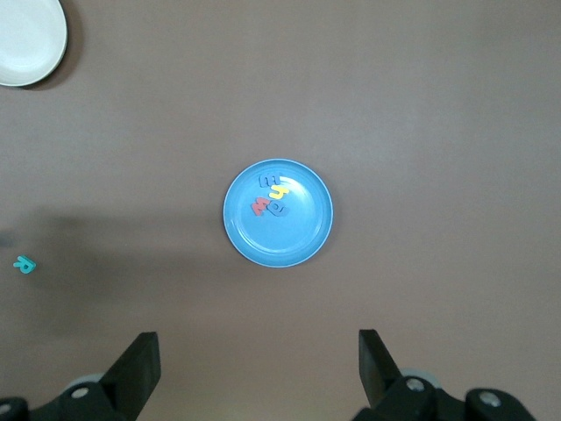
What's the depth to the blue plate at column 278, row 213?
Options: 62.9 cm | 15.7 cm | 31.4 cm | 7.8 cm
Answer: 62.9 cm
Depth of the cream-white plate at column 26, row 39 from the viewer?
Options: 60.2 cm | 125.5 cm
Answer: 60.2 cm
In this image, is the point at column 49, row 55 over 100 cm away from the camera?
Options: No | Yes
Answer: No
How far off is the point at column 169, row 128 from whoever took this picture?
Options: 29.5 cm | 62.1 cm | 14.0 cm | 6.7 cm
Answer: 62.1 cm
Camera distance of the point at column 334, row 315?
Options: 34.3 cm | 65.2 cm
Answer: 65.2 cm
